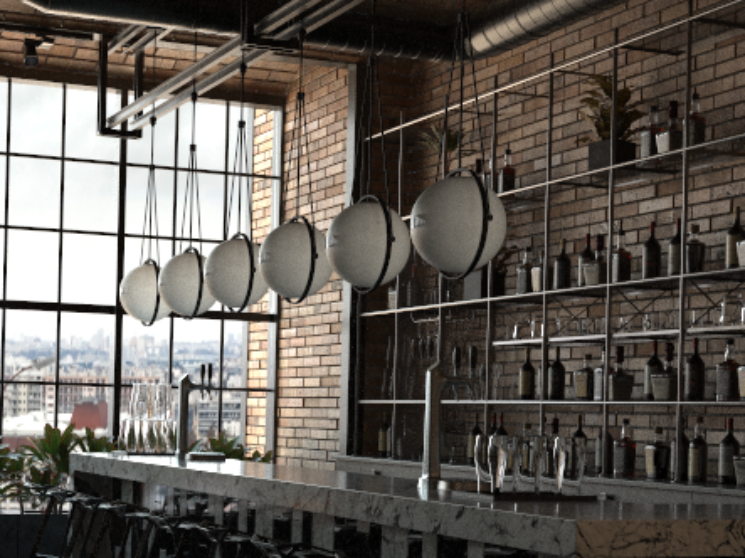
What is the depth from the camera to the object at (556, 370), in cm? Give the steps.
Edges: (558, 348), (556, 400)
True span across the view ≈ 27.7 cm
Apparent span = √((558 − 556)² + (400 − 348)²) = 52 px
Focal length ≈ 1490 px
Depth = focal length × true span / apparent span = 1490 × 27.7 / 52 = 793.7 cm
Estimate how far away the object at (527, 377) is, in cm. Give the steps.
Edges: (527, 348), (526, 399)
True span across the view ≈ 28.0 cm
Apparent span = √((527 − 526)² + (399 − 348)²) = 51 px
Depth = focal length × true span / apparent span = 1490 × 28.0 / 51 = 818.0 cm
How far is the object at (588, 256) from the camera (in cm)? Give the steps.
Edges: (589, 233), (588, 286)
True span across the view ≈ 27.1 cm
Apparent span = √((589 − 588)² + (286 − 233)²) = 53 px
Depth = focal length × true span / apparent span = 1490 × 27.1 / 53 = 761.9 cm
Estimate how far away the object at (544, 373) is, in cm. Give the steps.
Edges: (545, 348), (542, 399)
True span across the view ≈ 27.7 cm
Apparent span = √((545 − 542)² + (399 − 348)²) = 51 px
Depth = focal length × true span / apparent span = 1490 × 27.7 / 51 = 809.3 cm
